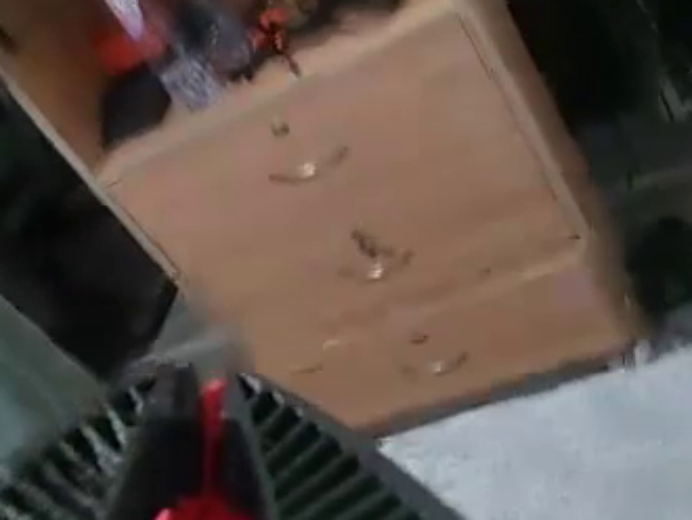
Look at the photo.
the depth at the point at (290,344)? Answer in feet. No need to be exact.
4 ft

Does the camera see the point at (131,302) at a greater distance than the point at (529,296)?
Yes

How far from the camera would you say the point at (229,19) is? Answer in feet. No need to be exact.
4 ft

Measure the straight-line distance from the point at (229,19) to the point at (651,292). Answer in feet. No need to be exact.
2 ft

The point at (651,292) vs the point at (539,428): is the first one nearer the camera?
No

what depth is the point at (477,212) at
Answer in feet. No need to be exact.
4 ft

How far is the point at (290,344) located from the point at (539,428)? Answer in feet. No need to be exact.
3 ft

